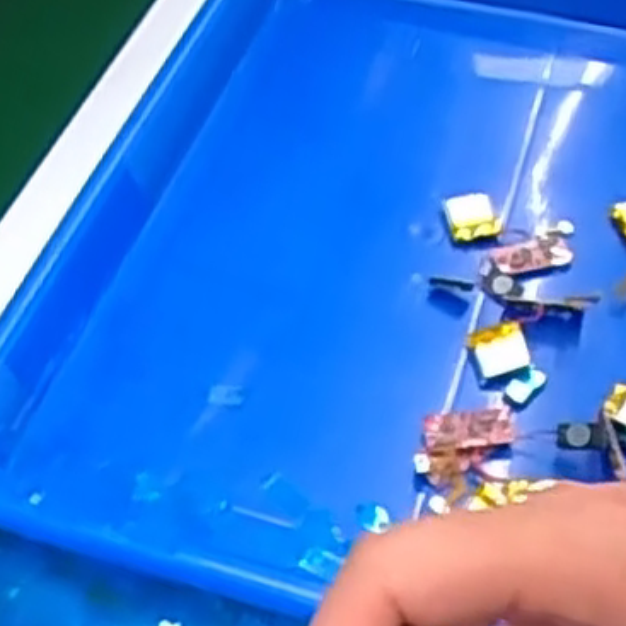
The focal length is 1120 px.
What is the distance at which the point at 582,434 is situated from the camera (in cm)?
36.6

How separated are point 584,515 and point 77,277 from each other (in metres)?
0.246

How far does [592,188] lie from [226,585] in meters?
0.218

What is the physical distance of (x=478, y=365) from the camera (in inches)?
15.73

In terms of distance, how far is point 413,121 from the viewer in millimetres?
565

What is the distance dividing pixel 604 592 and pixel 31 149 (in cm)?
147.5

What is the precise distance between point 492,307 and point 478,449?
2.57 inches

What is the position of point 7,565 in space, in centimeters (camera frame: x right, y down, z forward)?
(-9.6, 7.9, 36.7)

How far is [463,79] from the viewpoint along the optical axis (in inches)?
21.48

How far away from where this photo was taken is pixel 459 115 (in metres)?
0.558

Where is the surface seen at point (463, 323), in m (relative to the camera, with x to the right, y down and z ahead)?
(0.056, 0.003, 0.417)

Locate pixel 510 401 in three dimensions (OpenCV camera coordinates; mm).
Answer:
(69, 30, 391)

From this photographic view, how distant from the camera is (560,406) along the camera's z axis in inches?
15.18

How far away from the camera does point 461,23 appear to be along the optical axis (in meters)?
0.523

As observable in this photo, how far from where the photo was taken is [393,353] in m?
0.420

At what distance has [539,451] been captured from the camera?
1.254 feet

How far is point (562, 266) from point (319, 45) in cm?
19.5
